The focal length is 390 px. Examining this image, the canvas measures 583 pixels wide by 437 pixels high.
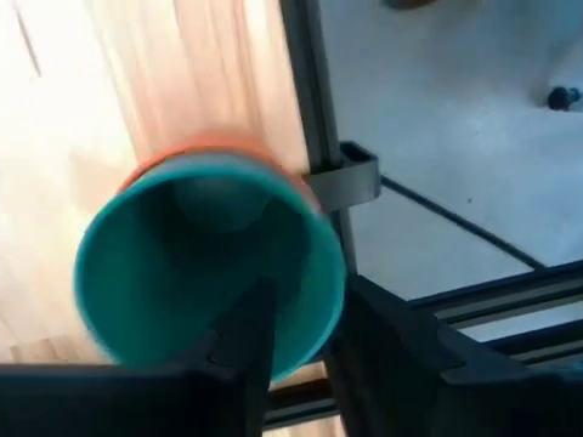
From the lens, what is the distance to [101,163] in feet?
0.719

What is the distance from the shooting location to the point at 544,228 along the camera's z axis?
1.118 m

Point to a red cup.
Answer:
(198, 154)

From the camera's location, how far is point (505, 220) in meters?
1.089

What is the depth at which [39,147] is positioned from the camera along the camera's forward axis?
0.211 meters

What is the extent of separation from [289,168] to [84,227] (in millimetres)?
130

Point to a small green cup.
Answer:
[203,262]

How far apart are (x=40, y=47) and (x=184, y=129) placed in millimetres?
82

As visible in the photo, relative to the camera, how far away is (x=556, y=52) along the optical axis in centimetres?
92.6

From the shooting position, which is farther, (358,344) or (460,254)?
(460,254)

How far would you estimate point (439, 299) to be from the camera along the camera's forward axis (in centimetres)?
27.2

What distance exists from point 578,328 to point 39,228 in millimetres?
374

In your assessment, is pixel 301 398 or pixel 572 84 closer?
pixel 301 398

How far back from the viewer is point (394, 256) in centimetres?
107.8

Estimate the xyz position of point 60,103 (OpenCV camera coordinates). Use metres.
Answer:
(-0.126, -0.062, 0.204)

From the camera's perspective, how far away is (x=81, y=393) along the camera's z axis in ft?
0.108

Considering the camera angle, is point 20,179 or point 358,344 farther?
point 20,179

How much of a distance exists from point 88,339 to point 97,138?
14.1 cm

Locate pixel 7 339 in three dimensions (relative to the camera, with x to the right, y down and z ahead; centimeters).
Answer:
(-19.4, 8.3, 25.4)
